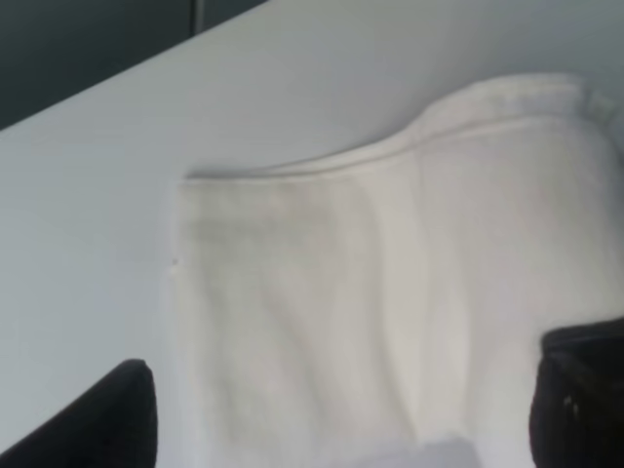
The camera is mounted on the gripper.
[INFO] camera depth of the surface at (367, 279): 36.1 cm
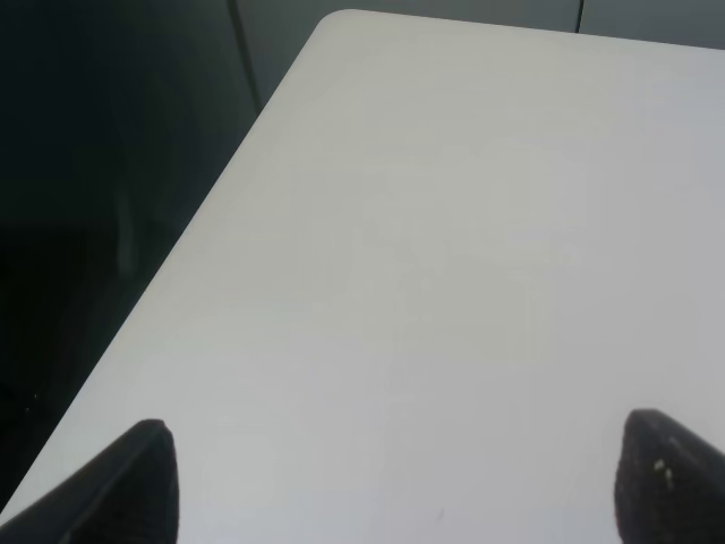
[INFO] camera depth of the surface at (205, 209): 52.8 cm
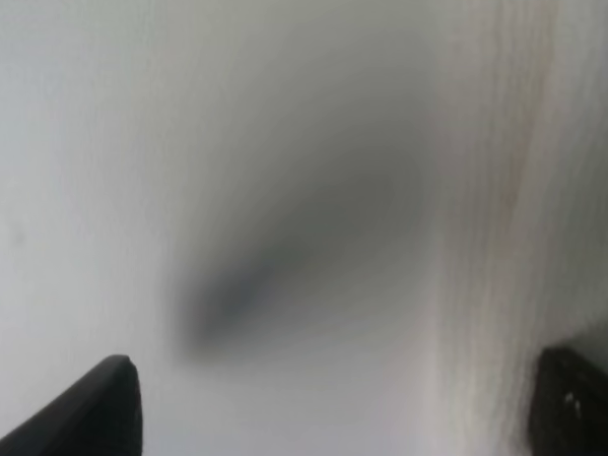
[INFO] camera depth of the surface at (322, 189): 11.8 cm
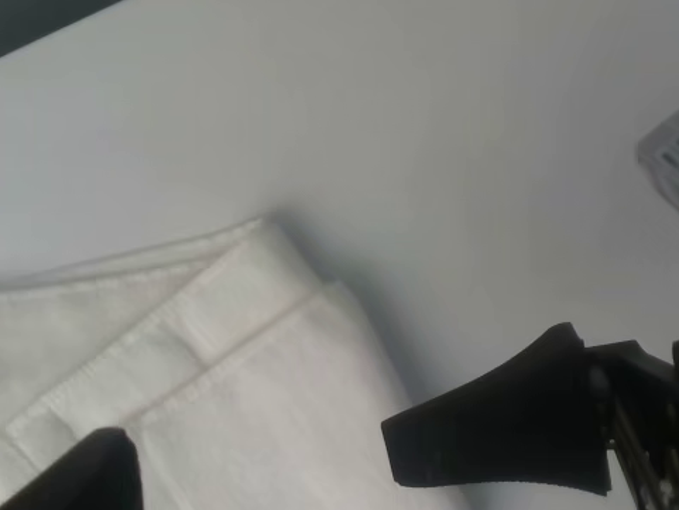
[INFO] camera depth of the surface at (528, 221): 47.3 cm
